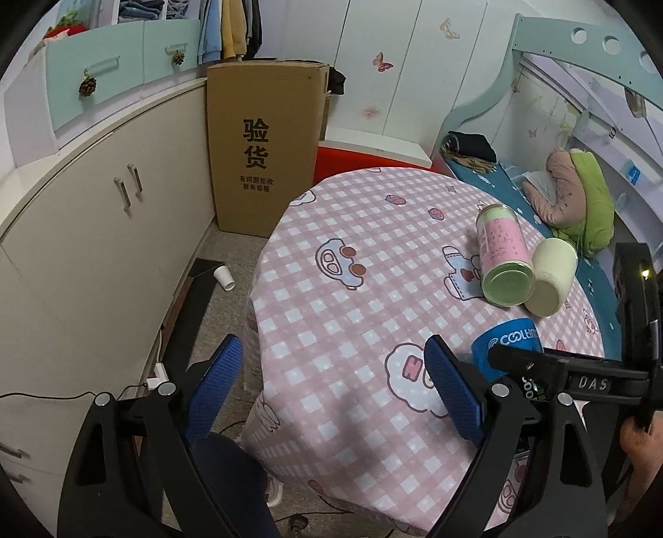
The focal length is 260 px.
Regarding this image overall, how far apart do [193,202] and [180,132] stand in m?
0.326

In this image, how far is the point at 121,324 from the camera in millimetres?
543

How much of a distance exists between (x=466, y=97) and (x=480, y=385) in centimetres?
180.9

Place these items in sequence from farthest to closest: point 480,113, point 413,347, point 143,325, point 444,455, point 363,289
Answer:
point 480,113
point 143,325
point 363,289
point 413,347
point 444,455

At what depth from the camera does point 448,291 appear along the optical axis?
0.258 meters

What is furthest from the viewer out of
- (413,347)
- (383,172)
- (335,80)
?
(335,80)

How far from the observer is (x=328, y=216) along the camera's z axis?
309 millimetres

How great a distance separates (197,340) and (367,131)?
152.2cm

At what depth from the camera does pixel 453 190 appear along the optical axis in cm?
42.9

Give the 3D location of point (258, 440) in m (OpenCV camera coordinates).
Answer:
(-0.086, 0.200, 0.242)

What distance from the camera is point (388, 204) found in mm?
351

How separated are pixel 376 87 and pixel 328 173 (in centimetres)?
66.5

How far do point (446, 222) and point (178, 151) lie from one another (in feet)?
2.821

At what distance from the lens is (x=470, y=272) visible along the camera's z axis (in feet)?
0.935

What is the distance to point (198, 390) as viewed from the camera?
0.231ft

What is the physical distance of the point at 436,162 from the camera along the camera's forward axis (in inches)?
58.38

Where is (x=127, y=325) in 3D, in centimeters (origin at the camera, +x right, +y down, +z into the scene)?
(-61.1, 16.7, 57.6)

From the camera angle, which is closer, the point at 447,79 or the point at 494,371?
the point at 494,371

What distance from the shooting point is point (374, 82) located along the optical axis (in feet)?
4.041

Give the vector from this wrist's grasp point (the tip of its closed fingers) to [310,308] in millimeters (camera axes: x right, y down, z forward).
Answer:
(-18, -1, 88)

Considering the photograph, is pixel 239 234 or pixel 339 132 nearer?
pixel 239 234

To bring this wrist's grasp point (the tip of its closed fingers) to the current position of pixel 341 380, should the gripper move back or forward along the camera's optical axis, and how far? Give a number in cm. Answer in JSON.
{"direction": "forward", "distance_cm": 5.0}

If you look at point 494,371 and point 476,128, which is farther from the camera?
point 476,128

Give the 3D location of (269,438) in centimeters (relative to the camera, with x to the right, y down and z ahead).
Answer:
(-6.0, 16.6, 20.6)

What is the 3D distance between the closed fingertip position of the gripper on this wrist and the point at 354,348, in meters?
0.077

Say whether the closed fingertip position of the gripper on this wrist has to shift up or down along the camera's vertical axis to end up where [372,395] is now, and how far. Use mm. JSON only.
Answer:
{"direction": "down", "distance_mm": 60}

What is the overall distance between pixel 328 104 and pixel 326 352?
1.274m
